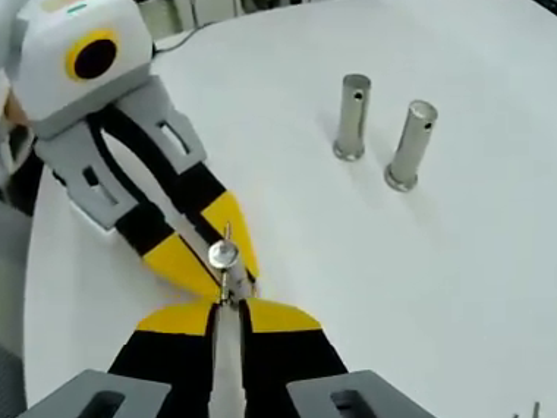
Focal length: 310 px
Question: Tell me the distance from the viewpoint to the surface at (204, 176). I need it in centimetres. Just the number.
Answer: 16.2

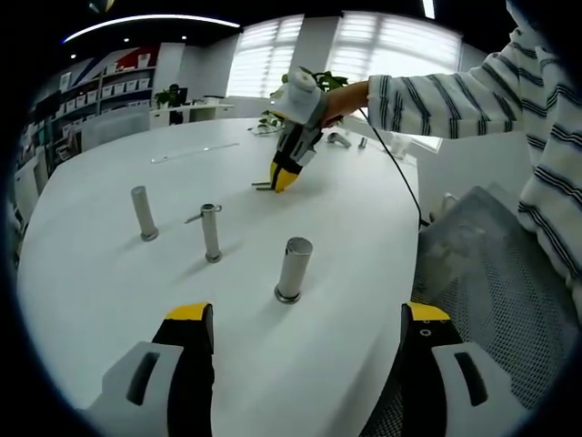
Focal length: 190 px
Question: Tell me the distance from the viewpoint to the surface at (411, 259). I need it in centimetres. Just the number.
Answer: 26.4

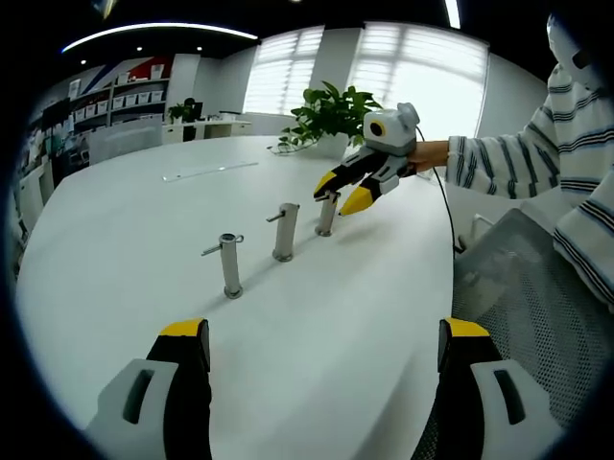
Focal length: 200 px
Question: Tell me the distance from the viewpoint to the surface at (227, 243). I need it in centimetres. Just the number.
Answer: 14.3

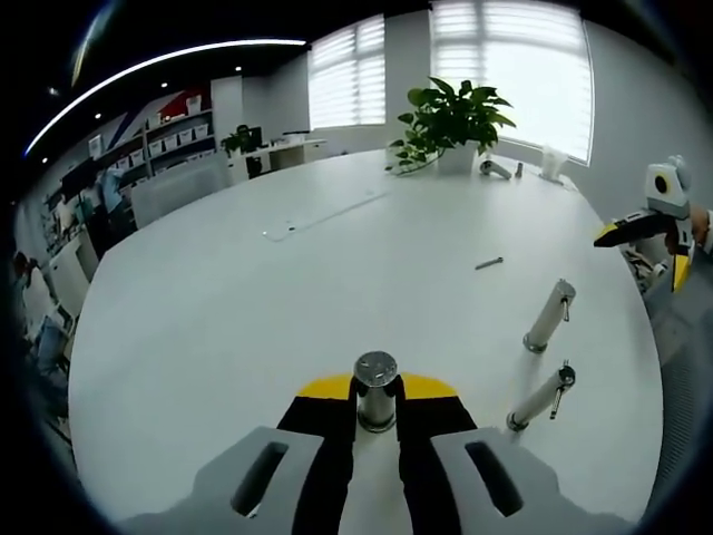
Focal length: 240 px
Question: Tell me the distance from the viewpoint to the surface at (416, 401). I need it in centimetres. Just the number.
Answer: 8.0

